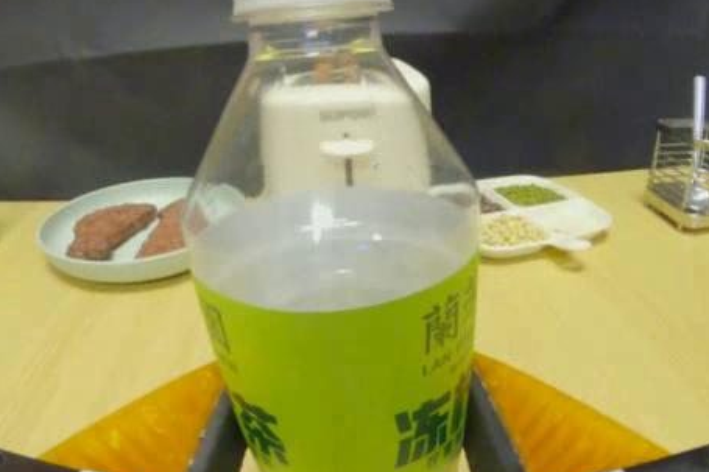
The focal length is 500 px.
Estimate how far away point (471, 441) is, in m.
0.10
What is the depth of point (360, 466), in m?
0.09
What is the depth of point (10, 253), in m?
0.40
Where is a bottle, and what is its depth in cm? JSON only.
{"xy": [326, 225], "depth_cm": 8.2}
